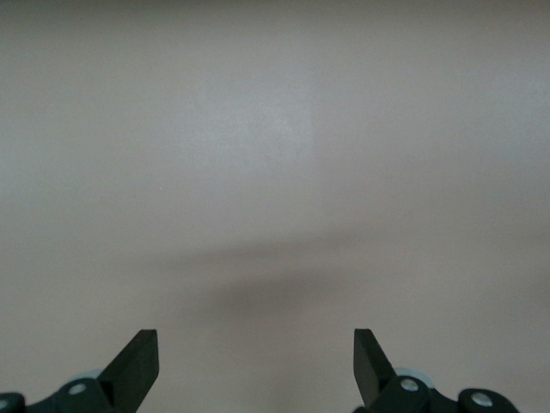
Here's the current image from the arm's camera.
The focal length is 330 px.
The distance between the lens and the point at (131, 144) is 22.1 in.
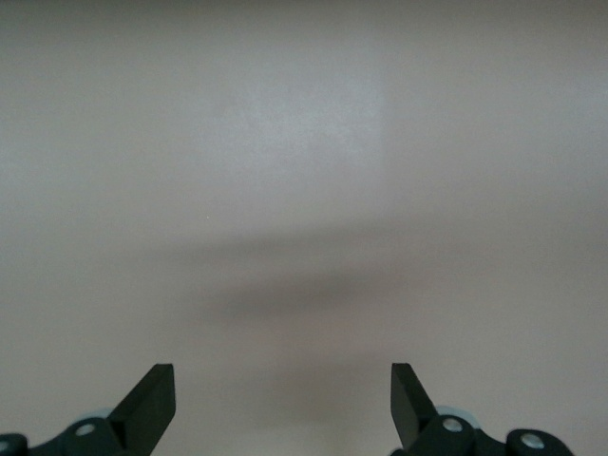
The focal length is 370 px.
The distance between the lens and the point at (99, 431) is 4.0 in.
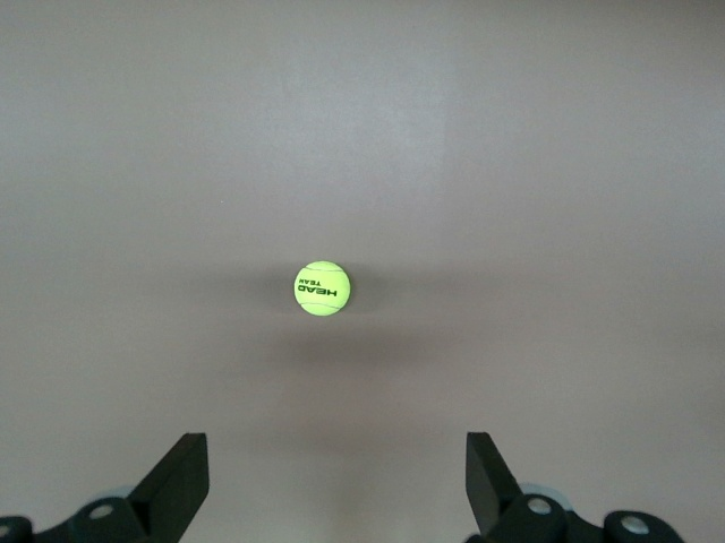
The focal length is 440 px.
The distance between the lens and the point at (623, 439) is 22.5 in.
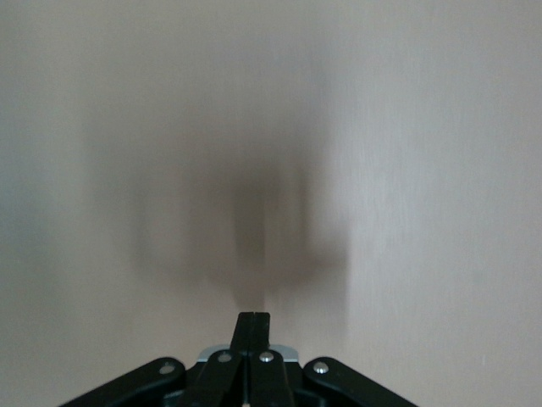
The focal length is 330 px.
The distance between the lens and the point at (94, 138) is 6.8 in.
